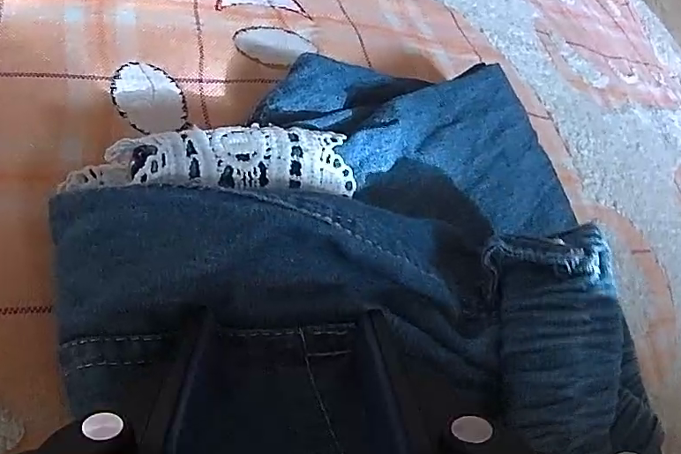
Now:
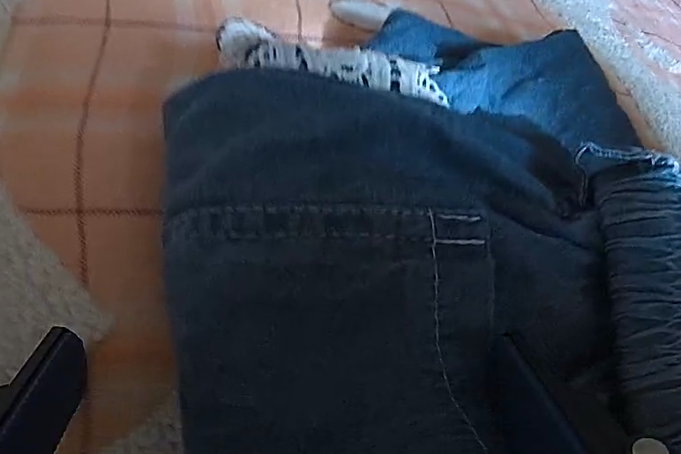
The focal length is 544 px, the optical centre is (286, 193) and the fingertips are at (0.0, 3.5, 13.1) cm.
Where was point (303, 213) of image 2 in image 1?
[194, 345]
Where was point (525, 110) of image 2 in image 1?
[440, 161]
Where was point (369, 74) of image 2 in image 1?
[267, 160]
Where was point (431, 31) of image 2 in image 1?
[342, 75]
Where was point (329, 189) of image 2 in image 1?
[217, 315]
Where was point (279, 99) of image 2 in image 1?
[166, 222]
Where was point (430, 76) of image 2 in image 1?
[335, 149]
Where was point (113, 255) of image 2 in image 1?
[15, 360]
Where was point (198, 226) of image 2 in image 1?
[92, 354]
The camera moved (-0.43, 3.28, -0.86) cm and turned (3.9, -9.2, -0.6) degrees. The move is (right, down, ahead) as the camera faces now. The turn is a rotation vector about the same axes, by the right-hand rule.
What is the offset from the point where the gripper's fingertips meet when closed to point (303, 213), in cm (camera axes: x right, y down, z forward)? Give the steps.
Match in image 1: (194, 345)
Lens distortion: small
Corrected for the turn = (194, 345) rotated by (-3.9, 9.2, 0.6) degrees = (279, 383)
Shift in y = 383 − 213 = 170 px
Pixels from centre = 383 − 193 = 190 px
Depth = (focal length × move down − pixels from centre × move ahead) ÷ shift = (544 × 3.28 − 190 × (-0.86)) ÷ 170 = (1784.32 − (-163.4)) ÷ 170 = 1947.72 ÷ 170 = 11.5 cm
Right of the camera = (x − centre x) × depth ÷ focal length = (303 − 286) × 11.5 ÷ 544 = 0.4 cm
Down from the camera = (y − centre y) × depth ÷ focal length = (213 − 193) × 11.5 ÷ 544 = 0.4 cm
Offset = (right, down, depth) − fingertips = (0.4, 0.4, 11.5) − (0.0, 3.5, 13.1) = (0.4, -3.1, -1.6) cm
If I closed now, would that point be between the fingertips? no
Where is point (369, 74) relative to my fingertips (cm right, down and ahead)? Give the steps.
Match in image 1: (267, 160)
Lens distortion: small
Corrected for the turn = (267, 160) rotated by (-3.9, 9.2, 0.6) degrees = (355, 197)
Shift in y = 197 − 74 = 123 px
Pixels from centre = 197 − 193 = 4 px
Depth = (focal length × move down − pixels from centre × move ahead) ÷ shift = (544 × 3.28 − 4 × (-0.86)) ÷ 123 = (1784.32 − (-3.44)) ÷ 123 = 1787.76 ÷ 123 = 14.5 cm
Right of the camera ≈ 2.3 cm
Down from the camera ≈ -3.3 cm
Offset = (right, down, depth) − fingertips = (2.3, -3.3, 14.5) − (0.0, 3.5, 13.1) = (2.3, -6.8, 1.4) cm
If I closed now, would that point be between the fingertips? no
